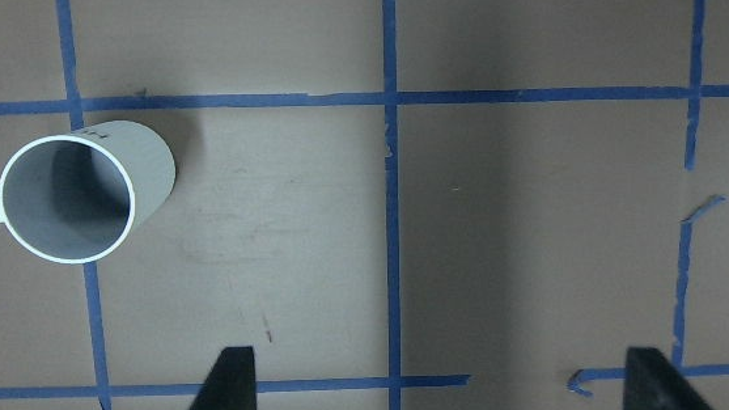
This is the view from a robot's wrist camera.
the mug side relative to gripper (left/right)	Left
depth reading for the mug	46.0 cm
